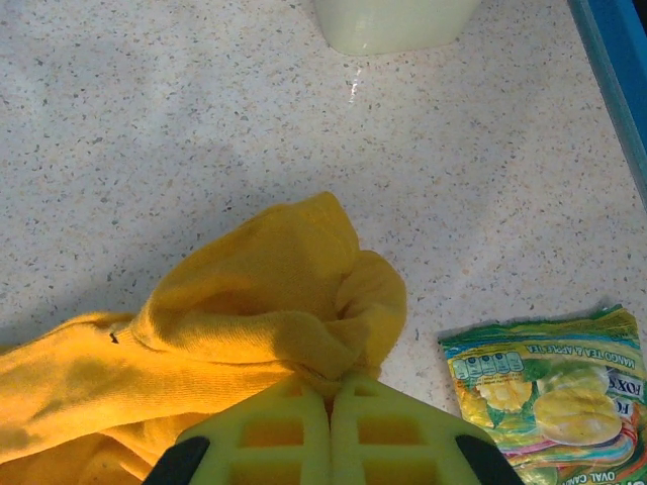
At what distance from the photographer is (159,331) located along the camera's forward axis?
115mm

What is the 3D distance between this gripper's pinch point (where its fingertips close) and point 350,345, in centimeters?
1.2

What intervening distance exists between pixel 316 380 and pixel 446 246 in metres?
0.215

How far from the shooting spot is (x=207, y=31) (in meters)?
0.299

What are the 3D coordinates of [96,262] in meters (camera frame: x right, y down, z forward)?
(-0.146, 0.010, 0.250)

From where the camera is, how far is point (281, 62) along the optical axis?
0.982ft

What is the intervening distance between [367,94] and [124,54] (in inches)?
7.13

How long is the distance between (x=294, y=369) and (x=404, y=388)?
0.600 feet

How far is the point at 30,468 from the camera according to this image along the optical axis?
0.664 feet

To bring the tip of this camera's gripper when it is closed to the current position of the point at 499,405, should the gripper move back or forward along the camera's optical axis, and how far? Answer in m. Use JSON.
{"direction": "forward", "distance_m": 0.140}

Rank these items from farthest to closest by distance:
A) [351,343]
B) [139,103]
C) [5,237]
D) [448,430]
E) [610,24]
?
[610,24]
[139,103]
[5,237]
[351,343]
[448,430]

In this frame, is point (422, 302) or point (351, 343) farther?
point (422, 302)

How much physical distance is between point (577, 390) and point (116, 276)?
29.2 cm

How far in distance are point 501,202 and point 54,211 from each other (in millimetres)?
309

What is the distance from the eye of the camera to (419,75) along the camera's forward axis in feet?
1.018

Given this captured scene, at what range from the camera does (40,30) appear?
0.284m

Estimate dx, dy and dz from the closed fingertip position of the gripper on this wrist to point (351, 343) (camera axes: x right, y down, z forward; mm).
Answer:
(5, -11, 6)

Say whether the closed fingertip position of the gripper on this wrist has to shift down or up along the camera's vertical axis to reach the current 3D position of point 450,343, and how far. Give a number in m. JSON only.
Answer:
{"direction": "down", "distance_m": 0.028}

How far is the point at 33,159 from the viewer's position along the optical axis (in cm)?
26.1

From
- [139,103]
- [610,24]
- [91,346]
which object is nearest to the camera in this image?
[91,346]

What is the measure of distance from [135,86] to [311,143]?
0.133m

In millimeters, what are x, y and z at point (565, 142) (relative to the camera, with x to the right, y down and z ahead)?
(191, -82, 311)

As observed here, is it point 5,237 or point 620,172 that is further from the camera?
point 620,172

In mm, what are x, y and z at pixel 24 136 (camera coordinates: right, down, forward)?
(-203, -74, 264)

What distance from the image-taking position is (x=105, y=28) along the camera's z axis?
29.0 centimetres

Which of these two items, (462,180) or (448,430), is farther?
(462,180)

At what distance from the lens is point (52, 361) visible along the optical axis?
18.2 cm
